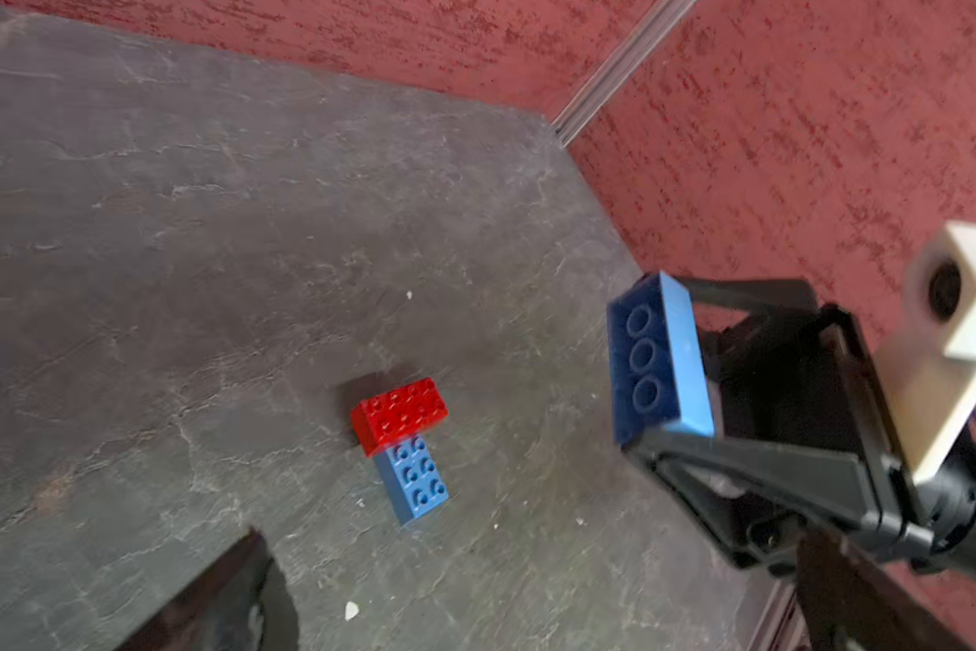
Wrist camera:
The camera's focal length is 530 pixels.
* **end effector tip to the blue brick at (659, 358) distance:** 4.6 inches.
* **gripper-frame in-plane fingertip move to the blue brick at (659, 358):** 1.8 inches right, 1.4 inches down.
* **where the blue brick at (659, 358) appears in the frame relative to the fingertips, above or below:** Above.
